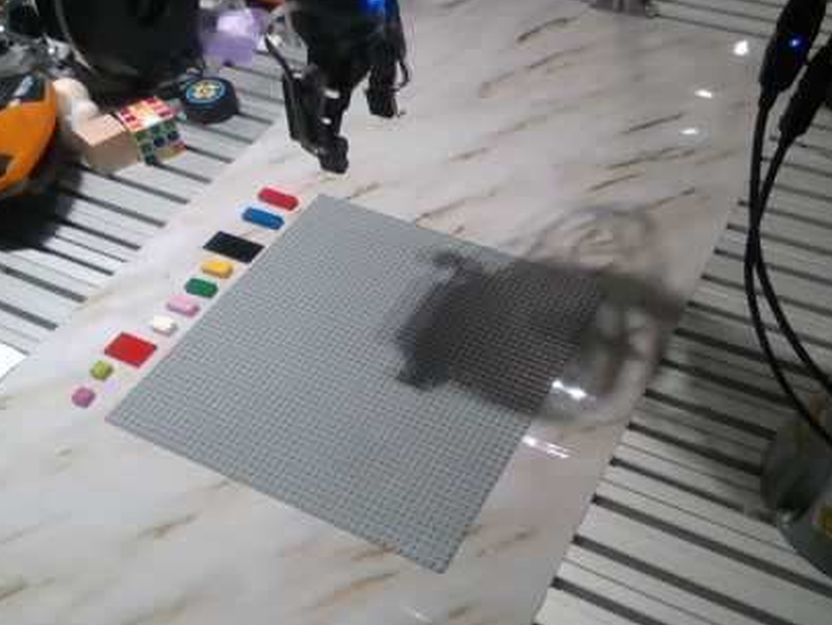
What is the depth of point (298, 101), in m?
0.731
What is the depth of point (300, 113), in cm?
73.2
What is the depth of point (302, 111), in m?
0.730
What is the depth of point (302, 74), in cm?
71.5
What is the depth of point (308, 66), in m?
0.726
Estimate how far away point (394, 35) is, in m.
0.806
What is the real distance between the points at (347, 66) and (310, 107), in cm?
5.0
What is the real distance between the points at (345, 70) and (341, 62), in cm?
0.7
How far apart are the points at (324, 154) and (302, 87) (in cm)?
7.5
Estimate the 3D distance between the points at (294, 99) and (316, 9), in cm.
7.0
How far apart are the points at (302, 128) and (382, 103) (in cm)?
11.6
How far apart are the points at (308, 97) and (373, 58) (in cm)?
8.6
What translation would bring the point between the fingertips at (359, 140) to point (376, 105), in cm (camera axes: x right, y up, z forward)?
1.2, 3.6, 2.2
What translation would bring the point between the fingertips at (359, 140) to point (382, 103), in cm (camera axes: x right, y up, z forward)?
1.8, 3.7, 1.7
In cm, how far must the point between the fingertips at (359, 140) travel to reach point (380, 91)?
4.9
